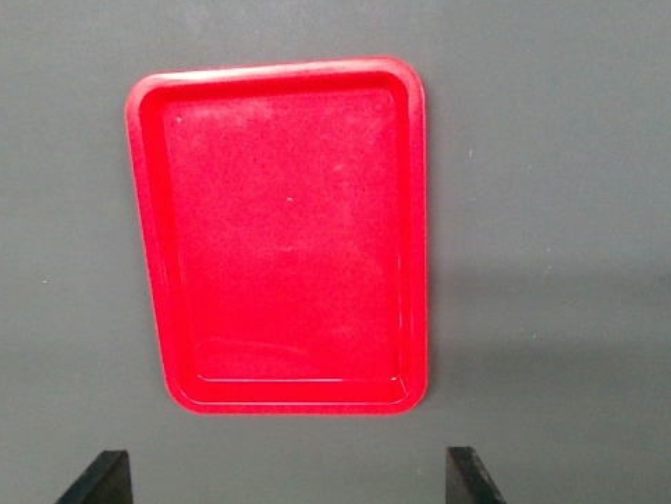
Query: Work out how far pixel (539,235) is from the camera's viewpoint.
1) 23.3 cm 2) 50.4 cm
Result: 2
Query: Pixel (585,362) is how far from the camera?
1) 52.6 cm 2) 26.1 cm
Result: 1
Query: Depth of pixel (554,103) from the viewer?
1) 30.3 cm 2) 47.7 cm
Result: 2
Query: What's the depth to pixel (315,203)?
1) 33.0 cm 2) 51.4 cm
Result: 2
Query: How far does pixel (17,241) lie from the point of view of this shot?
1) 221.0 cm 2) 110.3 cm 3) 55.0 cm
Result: 3
